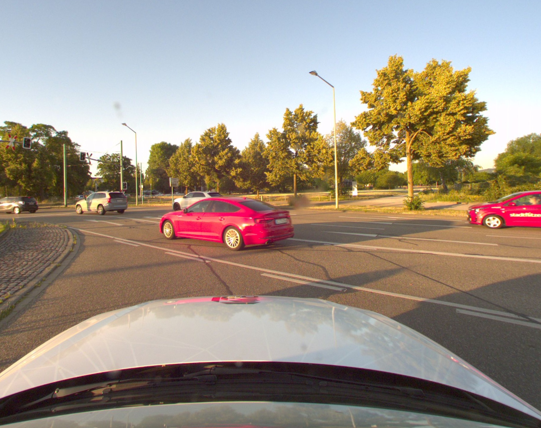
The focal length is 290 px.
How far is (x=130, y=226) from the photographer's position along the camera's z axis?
12308mm

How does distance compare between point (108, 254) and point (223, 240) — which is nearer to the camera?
point (108, 254)

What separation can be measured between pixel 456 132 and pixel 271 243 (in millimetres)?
15306

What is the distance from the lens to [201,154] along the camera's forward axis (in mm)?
31104

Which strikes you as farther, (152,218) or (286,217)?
(152,218)

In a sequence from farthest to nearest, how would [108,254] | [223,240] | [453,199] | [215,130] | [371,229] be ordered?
[215,130]
[453,199]
[371,229]
[223,240]
[108,254]

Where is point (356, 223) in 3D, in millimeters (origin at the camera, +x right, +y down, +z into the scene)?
(3847, 372, 14104)

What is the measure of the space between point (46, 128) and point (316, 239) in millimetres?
52302

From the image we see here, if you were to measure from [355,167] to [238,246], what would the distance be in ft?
54.9

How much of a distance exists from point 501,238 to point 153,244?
10626mm

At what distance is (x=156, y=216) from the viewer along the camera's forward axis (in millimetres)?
18187

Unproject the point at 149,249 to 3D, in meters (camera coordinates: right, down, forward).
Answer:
(-3.25, 0.93, 7.36)

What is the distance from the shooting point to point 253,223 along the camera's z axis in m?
7.09

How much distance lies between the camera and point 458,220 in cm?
1563

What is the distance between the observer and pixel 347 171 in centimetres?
3361

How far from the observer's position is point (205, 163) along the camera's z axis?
30052 millimetres

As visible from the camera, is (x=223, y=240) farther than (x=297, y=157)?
No

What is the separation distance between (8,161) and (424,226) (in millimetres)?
48823

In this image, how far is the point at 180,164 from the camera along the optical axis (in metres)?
43.3

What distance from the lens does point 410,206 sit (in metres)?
20.4

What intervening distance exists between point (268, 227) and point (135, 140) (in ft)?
112

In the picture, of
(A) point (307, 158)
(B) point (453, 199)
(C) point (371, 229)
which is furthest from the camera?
(B) point (453, 199)

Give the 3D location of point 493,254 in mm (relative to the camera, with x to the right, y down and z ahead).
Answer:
(4982, 870, 7441)
